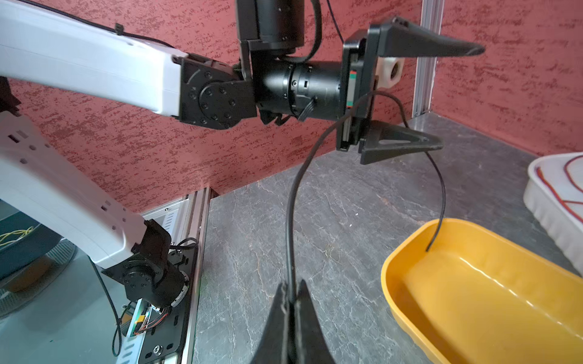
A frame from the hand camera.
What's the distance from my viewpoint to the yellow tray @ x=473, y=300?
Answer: 277 millimetres
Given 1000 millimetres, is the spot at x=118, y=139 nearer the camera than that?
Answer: Yes
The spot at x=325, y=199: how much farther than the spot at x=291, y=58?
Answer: 262 millimetres
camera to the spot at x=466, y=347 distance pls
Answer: 247 millimetres
